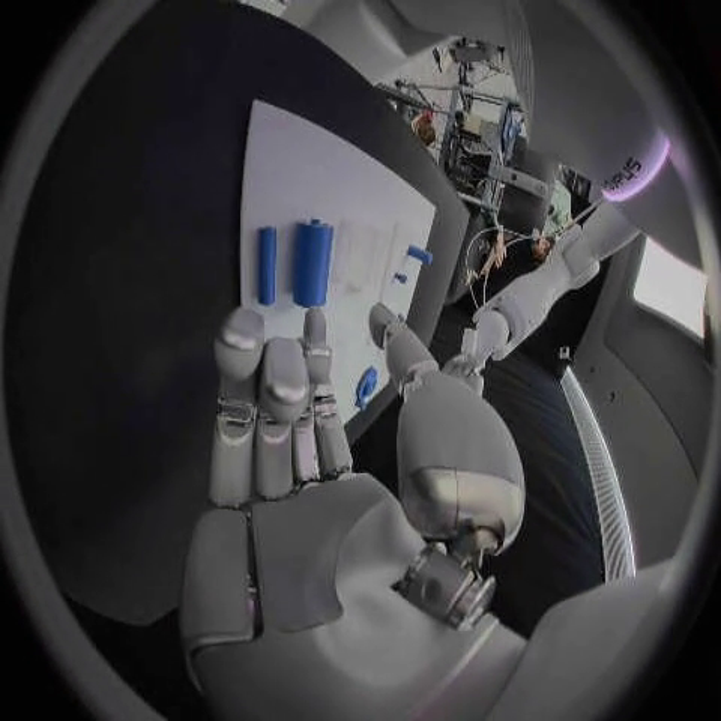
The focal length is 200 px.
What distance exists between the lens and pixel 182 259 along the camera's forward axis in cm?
10.1

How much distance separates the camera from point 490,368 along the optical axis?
1.896m

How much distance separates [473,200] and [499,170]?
9.47 inches

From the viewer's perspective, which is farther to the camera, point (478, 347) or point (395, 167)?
point (478, 347)

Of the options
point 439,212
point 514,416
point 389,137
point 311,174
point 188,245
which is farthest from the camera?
point 514,416

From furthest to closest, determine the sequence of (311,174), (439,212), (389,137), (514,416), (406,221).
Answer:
1. (514,416)
2. (439,212)
3. (406,221)
4. (389,137)
5. (311,174)

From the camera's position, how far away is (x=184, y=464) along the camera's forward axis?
0.501ft

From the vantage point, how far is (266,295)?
0.478 feet

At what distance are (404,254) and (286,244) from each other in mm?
238

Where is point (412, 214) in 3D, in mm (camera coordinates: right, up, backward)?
(98, 200, -304)

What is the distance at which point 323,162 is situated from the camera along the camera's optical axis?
0.150m

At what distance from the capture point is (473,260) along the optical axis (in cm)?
149.8

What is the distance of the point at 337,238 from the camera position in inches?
8.08

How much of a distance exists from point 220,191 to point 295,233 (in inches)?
2.89

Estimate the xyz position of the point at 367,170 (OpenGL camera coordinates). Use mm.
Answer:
(13, 174, -192)

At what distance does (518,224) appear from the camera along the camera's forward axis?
0.910 m

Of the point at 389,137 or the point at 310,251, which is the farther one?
the point at 389,137

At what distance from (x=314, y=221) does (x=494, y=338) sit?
1.396ft

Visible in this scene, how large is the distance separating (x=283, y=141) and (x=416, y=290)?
0.412m

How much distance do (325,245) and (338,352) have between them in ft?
0.514

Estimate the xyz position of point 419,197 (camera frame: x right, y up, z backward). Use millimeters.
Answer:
(114, 230, -302)

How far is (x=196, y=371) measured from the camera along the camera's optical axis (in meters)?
0.139

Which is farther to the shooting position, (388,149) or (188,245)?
(388,149)
